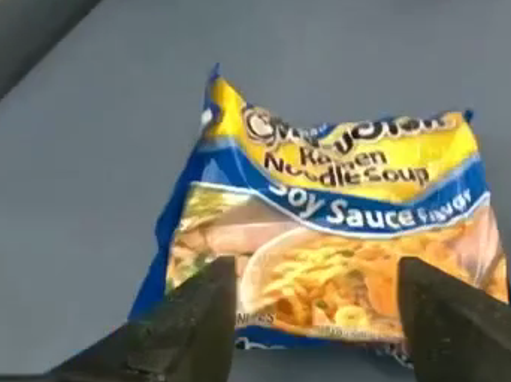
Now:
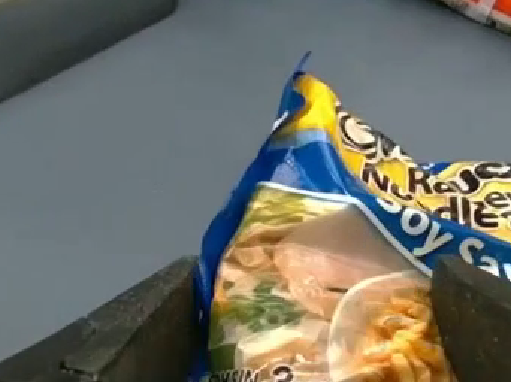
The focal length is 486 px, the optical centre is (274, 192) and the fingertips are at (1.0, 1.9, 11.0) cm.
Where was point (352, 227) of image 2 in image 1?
[255, 209]
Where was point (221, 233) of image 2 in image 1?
[169, 221]
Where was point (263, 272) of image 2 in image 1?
[200, 248]
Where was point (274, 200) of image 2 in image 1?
[203, 196]
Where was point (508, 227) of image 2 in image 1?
[367, 183]
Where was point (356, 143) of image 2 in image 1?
[259, 136]
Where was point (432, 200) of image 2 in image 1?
[317, 169]
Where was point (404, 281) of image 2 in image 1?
[293, 237]
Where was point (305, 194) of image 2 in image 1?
[224, 189]
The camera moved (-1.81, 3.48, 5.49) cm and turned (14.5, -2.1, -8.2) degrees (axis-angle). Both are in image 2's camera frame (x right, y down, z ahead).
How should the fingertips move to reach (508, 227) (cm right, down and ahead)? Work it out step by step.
Same point in image 1: (367, 183)
Lens distortion: small
Without the rotation = (367, 183) rotated by (-14.5, 2.1, 8.2) degrees = (380, 324)
Parallax in x = 380 − 508 = -128 px
Pixels from centre = 380 − 274 = 106 px
Depth = (focal length × move right − pixels from centre × move ahead) / parallax = (486 × (-1.81) − 106 × 5.49) / (-128) = (-879.66 − 581.94) / (-128) = -1461.6 / (-128) = 11.4 cm
Right of the camera = (x − centre x) × depth / focal length = (508 − 274) × 11.4 / 486 = 5.5 cm
Down from the camera = (y − centre y) × depth / focal length = (227 − 192) × 11.4 / 486 = 0.8 cm
Offset = (right, down, depth) − fingertips = (5.5, 0.8, 11.4) − (1.0, 1.9, 11.0) = (4.5, -1.1, 0.4) cm
If I closed now, would that point be between the fingertips? maybe
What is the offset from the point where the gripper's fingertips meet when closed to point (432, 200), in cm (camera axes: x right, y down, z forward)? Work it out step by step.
Same point in image 1: (317, 169)
Lens distortion: small
Without the rotation = (317, 169) rotated by (-14.5, 2.1, 8.2) degrees = (330, 301)
Parallax in x = 330 − 432 = -102 px
Pixels from centre = 330 − 274 = 56 px
Depth = (focal length × move right − pixels from centre × move ahead) / parallax = (486 × (-1.81) − 56 × 5.49) / (-102) = (-879.66 − 307.44) / (-102) = -1187.1 / (-102) = 11.6 cm
Right of the camera = (x − centre x) × depth / focal length = (432 − 274) × 11.6 / 486 = 3.8 cm
Down from the camera = (y − centre y) × depth / focal length = (200 − 192) × 11.6 / 486 = 0.2 cm
Offset = (right, down, depth) − fingertips = (3.8, 0.2, 11.6) − (1.0, 1.9, 11.0) = (2.8, -1.7, 0.6) cm
If I closed now, would that point be between the fingertips? maybe
